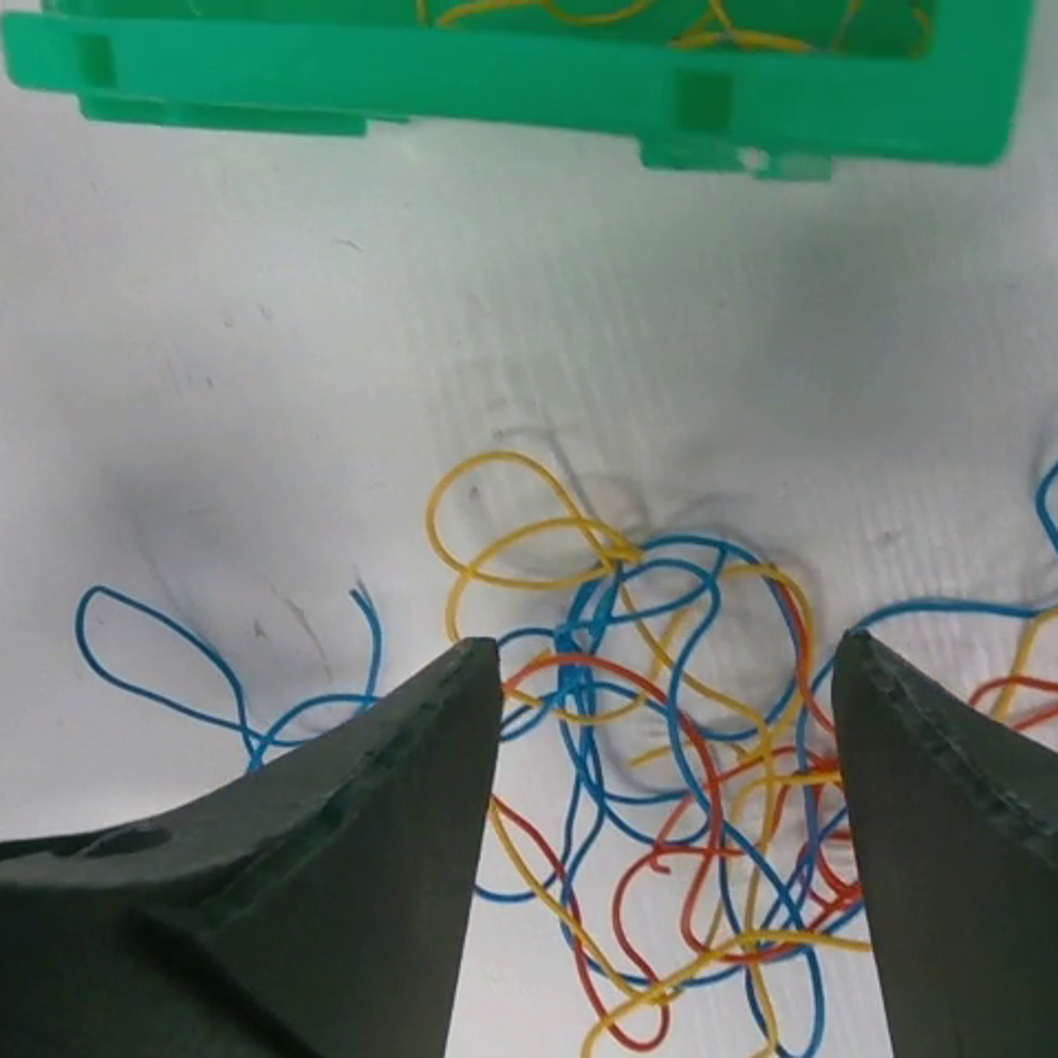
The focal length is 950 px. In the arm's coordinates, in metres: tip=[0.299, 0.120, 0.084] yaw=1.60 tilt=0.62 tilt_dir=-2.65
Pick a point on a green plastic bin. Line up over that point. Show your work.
Green plastic bin: at (318, 67)
Going straight down, the gripper lands at: (768, 513)
Error right in the picture ≈ -0.046 m
Error up in the picture ≈ 0.083 m
Picture right, in the arm's axes = (cos(yaw), sin(yaw)) = (cos(1.60), sin(1.60)) = (-0.029, 1.000)
Picture up, in the arm's axes = (-sin(yaw), cos(yaw)) = (-1.000, -0.029)
Move = error right × picture right + error up × picture up = -0.046 × (-0.029, 1.000) + 0.083 × (-1.000, -0.029) = (-0.082, -0.048) m
New position = tip + move = (0.299, 0.120) + (-0.082, -0.048) = (0.217, 0.072) m
Length of the move = √((-0.082)² + (-0.048)²) = 0.095 m
Lined up to begin with (within 0.02 m)? 0.095 ≥ 0.02, so no
